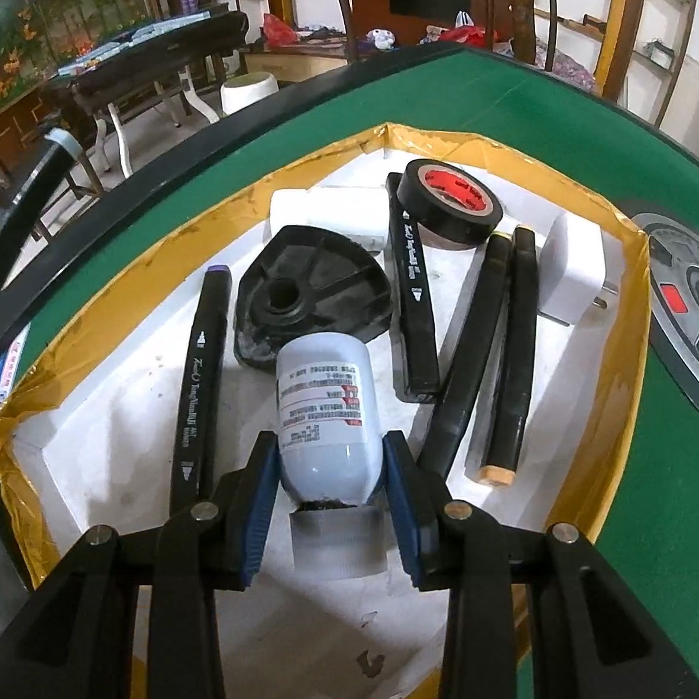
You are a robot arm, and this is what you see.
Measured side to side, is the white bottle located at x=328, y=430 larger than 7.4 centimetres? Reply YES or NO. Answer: NO
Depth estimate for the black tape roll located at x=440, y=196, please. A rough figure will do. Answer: ~17 centimetres
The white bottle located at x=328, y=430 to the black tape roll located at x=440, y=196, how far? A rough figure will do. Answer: ~14 centimetres
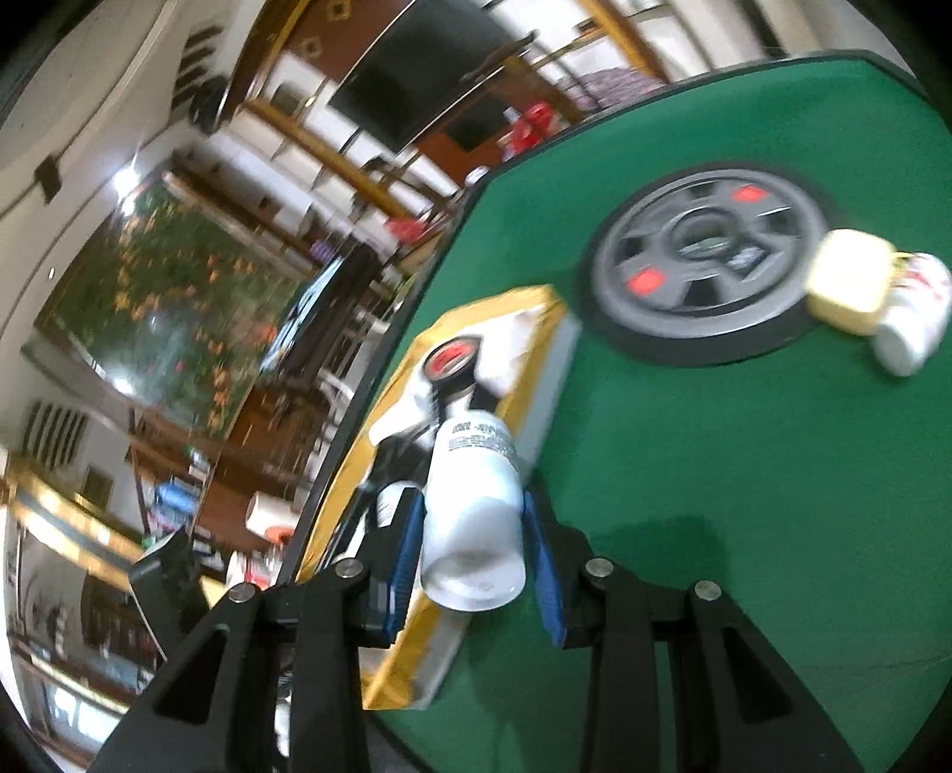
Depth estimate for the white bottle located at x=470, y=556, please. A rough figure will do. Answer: ~9 centimetres
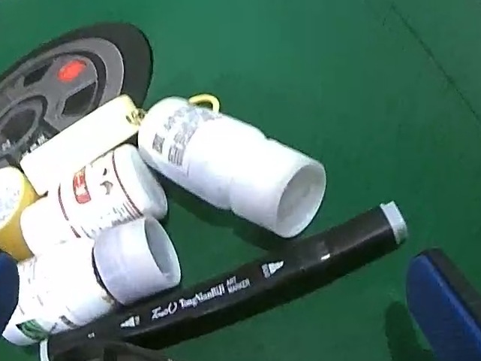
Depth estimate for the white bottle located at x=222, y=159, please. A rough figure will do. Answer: ~17 centimetres
